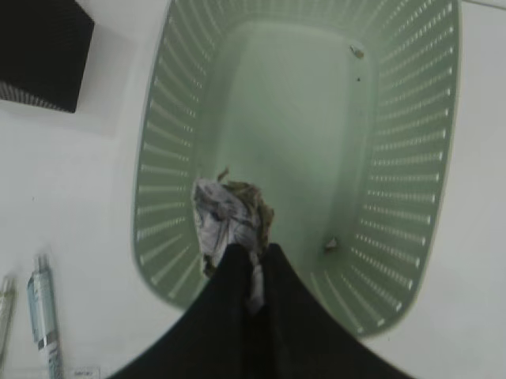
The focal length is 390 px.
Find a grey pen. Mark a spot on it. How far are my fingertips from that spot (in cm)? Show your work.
Where the fingertips would meet: at (251, 256), depth ≈ 12.1 cm
Grey pen: at (41, 294), depth ≈ 27.5 cm
Forward = object depth − fingertip depth = 27.5 − 12.1 = 15.4 cm
Right of the fingertips ≈ -14.9 cm
Down from the fingertips ≈ 5.8 cm
Total distance = √(forward² + right² + down²) = √(15.4² + (-14.9)² + 5.8²) = 22.2 cm
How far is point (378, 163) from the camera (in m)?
0.277
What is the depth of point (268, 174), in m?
0.285
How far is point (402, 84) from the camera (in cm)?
26.0
